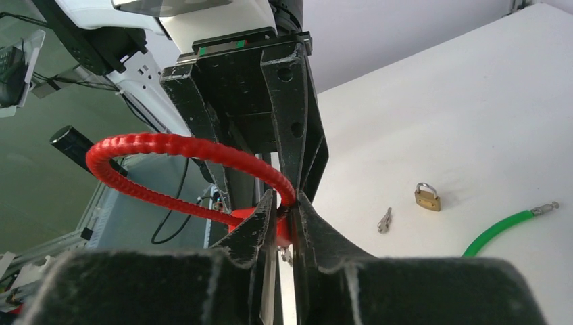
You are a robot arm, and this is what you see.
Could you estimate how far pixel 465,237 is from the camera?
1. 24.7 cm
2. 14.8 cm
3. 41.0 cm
3.
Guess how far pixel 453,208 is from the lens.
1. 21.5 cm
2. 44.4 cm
2.
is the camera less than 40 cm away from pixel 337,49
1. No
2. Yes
1.
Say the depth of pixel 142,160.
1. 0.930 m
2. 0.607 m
1.
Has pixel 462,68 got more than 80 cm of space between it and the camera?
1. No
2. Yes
1.
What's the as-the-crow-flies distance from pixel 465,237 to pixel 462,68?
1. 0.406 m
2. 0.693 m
1.
